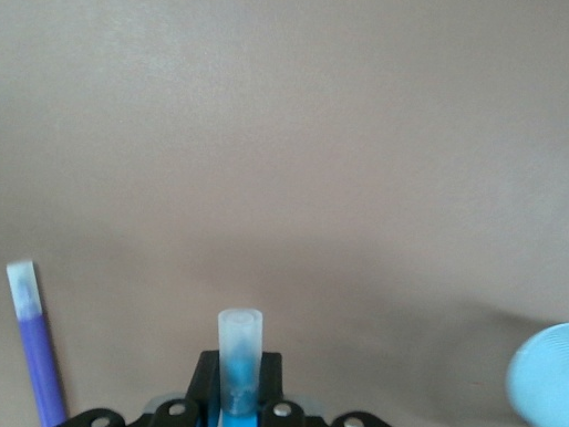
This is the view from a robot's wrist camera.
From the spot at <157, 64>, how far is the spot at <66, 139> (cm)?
The vector from the spot at <157, 64> to the spot at <66, 139> has a length of 7.5 centimetres.
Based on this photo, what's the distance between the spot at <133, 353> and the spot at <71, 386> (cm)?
The Euclidean distance from the spot at <133, 353> to the spot at <71, 386> measures 5.1 centimetres.
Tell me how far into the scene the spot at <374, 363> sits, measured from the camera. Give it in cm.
The distance from the camera to the spot at <374, 363> is 29.4 centimetres.
